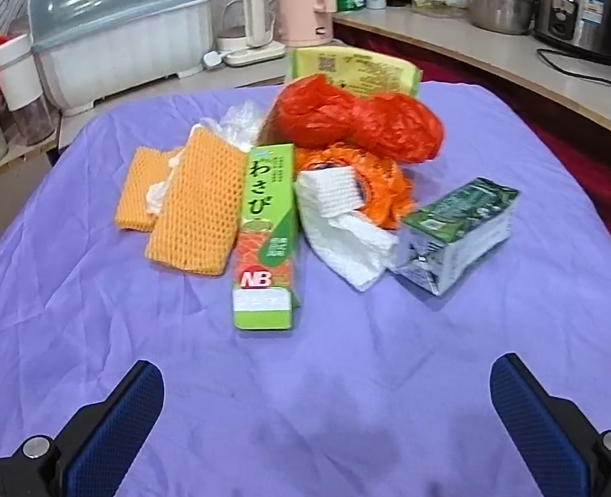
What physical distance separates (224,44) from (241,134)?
542mm

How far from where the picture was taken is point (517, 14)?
76.6 centimetres

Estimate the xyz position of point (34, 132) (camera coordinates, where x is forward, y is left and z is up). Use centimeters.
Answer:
(60.2, 51.0, 21.3)

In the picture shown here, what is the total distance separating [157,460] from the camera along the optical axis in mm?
205

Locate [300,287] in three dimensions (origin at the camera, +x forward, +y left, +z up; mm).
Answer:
(300, 3, -29)

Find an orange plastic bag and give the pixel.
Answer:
(355, 119)

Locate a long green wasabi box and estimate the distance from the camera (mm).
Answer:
(265, 242), 288 mm

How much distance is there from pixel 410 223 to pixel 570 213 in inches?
8.89

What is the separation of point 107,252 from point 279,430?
0.753 ft

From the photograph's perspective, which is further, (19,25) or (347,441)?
(19,25)

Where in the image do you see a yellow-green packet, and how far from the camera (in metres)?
(355, 70), 0.406 metres

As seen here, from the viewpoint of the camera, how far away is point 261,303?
262mm

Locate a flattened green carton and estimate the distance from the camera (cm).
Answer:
(459, 229), 25.6 cm

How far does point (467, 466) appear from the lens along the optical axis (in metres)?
0.193

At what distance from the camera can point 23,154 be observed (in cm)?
59.6

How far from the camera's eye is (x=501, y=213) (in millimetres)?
291

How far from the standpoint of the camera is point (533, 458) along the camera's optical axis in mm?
76

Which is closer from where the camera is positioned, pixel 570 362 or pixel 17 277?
pixel 570 362

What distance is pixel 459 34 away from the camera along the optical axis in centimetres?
77.5

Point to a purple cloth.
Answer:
[322,406]

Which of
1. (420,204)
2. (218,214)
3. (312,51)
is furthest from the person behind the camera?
(312,51)

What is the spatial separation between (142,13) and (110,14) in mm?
69
